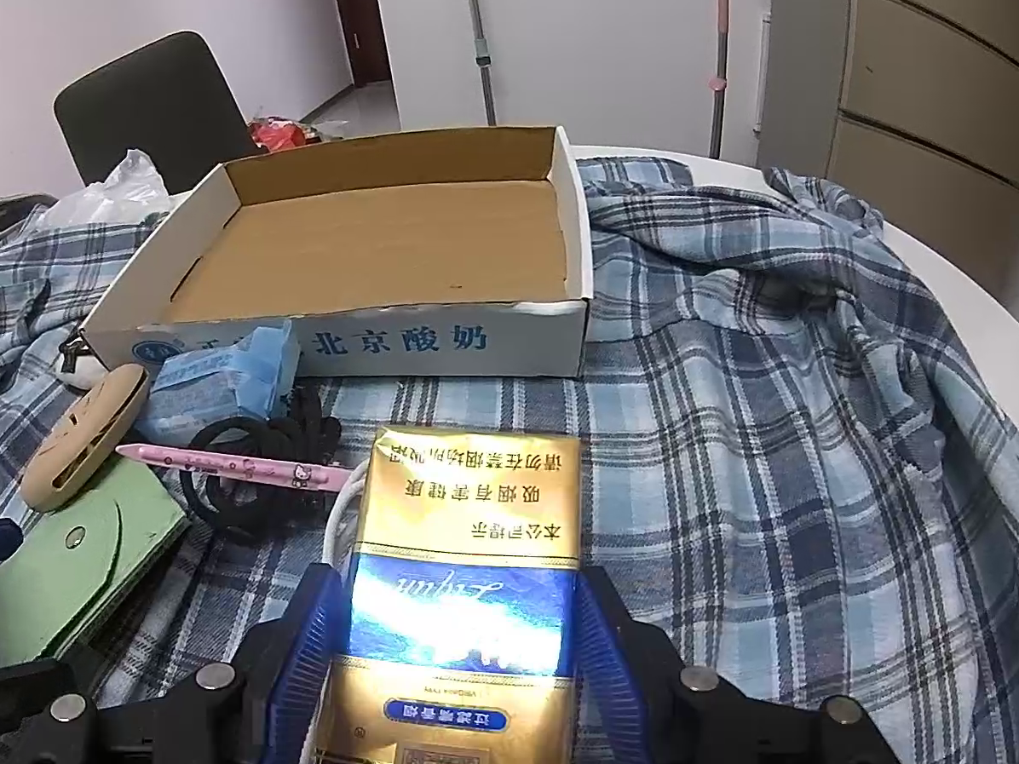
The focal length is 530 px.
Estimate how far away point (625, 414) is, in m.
0.193
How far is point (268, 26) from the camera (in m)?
2.237
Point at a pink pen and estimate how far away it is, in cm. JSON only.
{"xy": [255, 469], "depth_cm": 15.5}
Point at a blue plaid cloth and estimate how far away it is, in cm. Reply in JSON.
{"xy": [808, 489], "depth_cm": 15.3}
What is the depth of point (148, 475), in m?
0.163
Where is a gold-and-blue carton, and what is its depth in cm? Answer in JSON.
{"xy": [453, 669], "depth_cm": 10.5}
